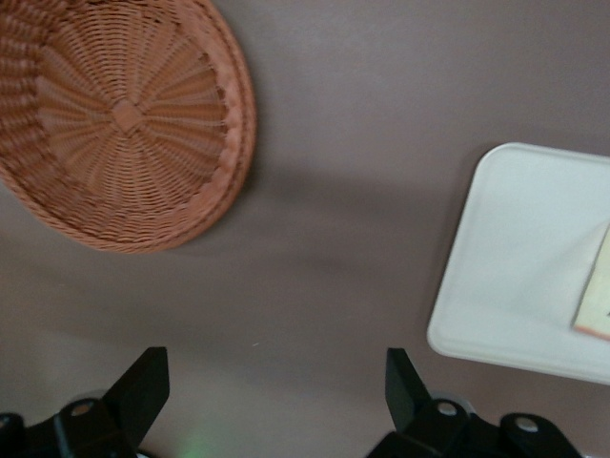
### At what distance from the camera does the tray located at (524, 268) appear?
The depth is 43 centimetres.

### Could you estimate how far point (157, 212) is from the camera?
44 centimetres.

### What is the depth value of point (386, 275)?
45 centimetres or so.

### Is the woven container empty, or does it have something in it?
The woven container is empty.

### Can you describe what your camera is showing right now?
A round woven basket and a white tray with a pale, flat item on it sit on a grey-brown surface, with two black gripper fingers at the bottom edge.

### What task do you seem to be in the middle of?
Possibly moving an item between containers

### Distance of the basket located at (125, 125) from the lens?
41 centimetres, roughly.

